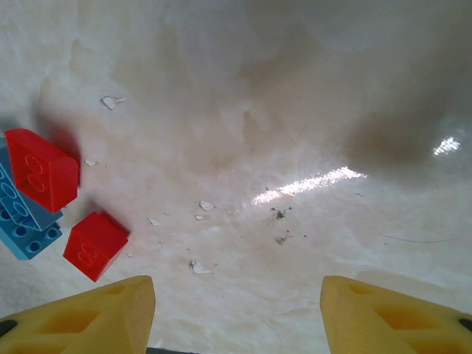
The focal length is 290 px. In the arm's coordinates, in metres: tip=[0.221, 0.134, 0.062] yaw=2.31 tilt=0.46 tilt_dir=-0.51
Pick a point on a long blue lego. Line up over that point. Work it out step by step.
Long blue lego: at (26, 213)
Where the gripper would land: (286, 197)
Error right in the picture ≈ -0.177 m
Error up in the picture ≈ -0.052 m
Picture right, in the arm's axes = (cos(yaw), sin(yaw)) = (cos(2.31), sin(2.31)) = (-0.674, 0.739)
Picture up, in the arm's axes = (-sin(yaw), cos(yaw)) = (-0.739, -0.674)
Move = error right × picture right + error up × picture up = -0.177 × (-0.674, 0.739) + (-0.052) × (-0.739, -0.674) = (0.158, -0.096) m
Target = tip + move = (0.221, 0.134) + (0.158, -0.096) = (0.379, 0.038) m
Distance to move = √(0.158² + (-0.096)²) = 0.185 m
Lined up to begin with (within 0.02 m)? 0.185 ≥ 0.02, so no
